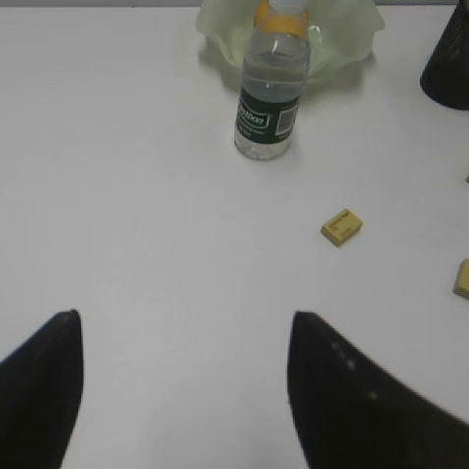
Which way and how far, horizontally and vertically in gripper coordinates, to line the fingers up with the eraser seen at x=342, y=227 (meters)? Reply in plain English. In the gripper's own frame, pointing the fingers straight at the eraser seen at x=342, y=227 calls for a shift of 0.148 m right and 0.091 m down.
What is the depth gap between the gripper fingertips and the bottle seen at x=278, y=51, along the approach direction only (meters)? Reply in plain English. Ignoring sideways offset, the bottle seen at x=278, y=51 is ahead of the fingertips along the approach axis by 0.333 m.
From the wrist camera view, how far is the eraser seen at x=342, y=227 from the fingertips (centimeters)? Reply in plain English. The distance separating the eraser seen at x=342, y=227 from the fingertips is 34.9 cm.
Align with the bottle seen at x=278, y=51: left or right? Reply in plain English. Horizontally, the bottle seen at x=278, y=51 is offset from the gripper to the right.
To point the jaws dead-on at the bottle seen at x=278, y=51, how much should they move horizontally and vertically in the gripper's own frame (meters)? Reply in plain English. The alignment correction needed for the bottle seen at x=278, y=51 in the tool frame is 0.085 m right and 0.058 m up.
